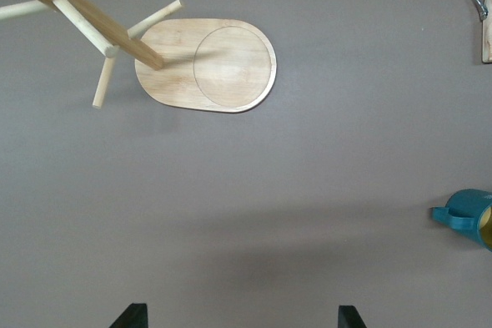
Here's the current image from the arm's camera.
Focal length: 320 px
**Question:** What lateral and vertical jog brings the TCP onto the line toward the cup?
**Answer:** Right 299 millimeters, up 3 millimeters.

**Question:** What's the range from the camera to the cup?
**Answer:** Approximately 439 millimeters.

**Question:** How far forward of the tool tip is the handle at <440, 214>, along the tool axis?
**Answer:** Approximately 326 millimeters.

